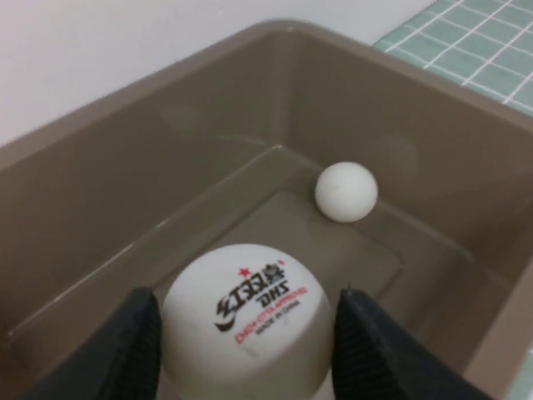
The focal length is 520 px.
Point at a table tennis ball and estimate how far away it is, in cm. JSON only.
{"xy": [345, 193], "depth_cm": 34.5}
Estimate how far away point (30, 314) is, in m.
0.30
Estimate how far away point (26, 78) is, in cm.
25.6
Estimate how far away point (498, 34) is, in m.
0.59
